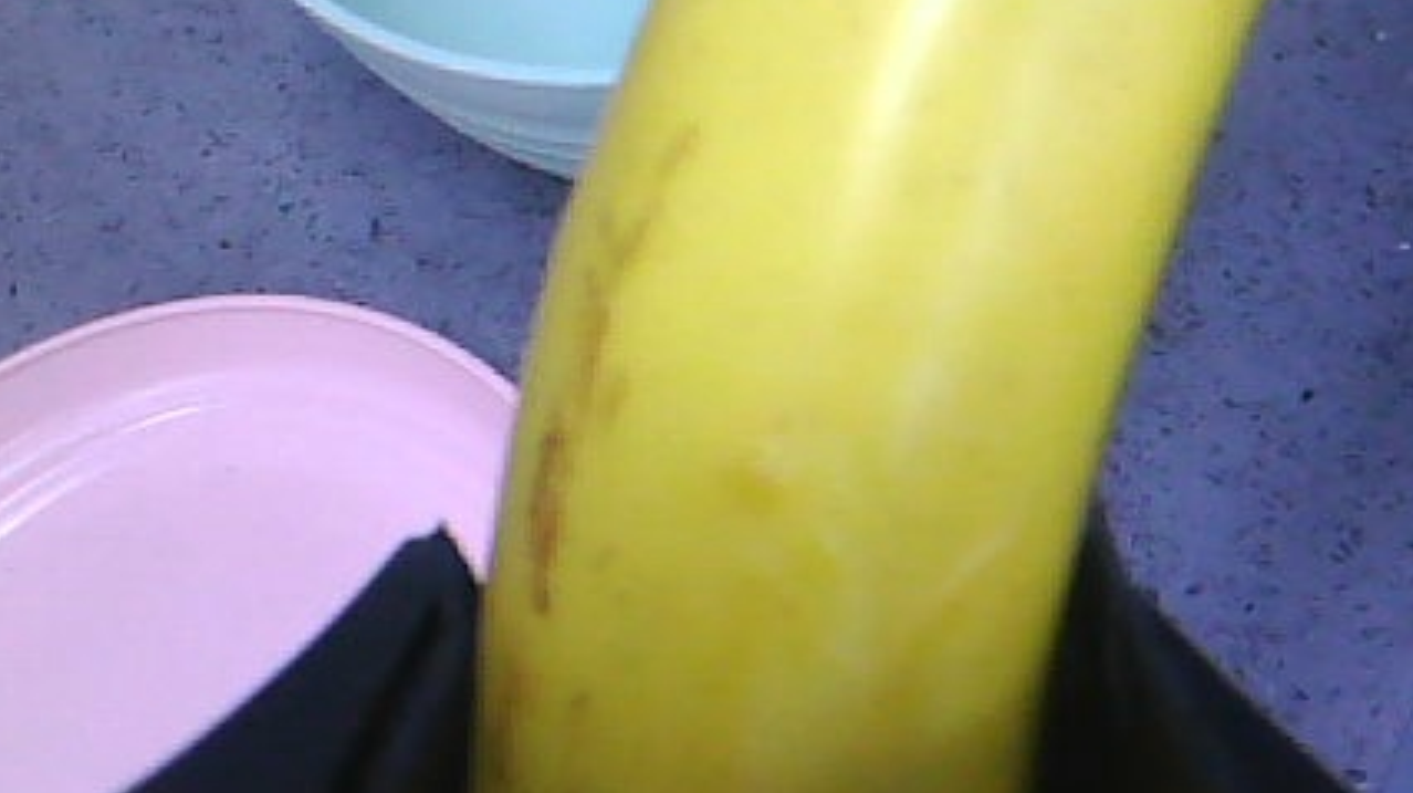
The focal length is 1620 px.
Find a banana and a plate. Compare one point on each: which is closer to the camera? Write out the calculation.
Banana: pixel (867, 240), depth ≈ 8.9 cm
Plate: pixel (114, 529), depth ≈ 34.6 cm
Comparison: 8.9 < 34.6
Closer to the camera: banana
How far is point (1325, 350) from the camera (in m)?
0.320
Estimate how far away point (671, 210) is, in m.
0.093
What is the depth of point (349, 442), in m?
0.343
